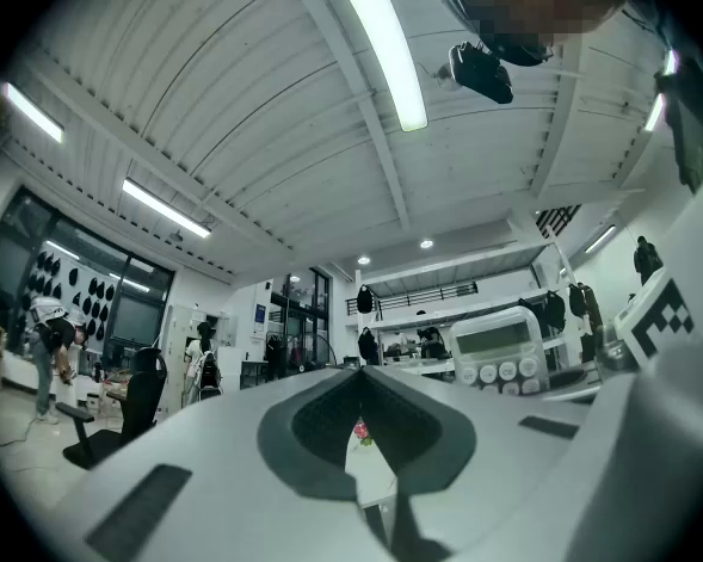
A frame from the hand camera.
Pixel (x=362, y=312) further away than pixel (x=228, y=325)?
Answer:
no
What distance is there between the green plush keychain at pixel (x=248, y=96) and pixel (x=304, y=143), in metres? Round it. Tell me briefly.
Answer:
I can't spot any green plush keychain.
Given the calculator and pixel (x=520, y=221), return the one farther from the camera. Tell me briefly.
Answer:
Between the calculator and pixel (x=520, y=221), the greater distance from the camera belongs to pixel (x=520, y=221).
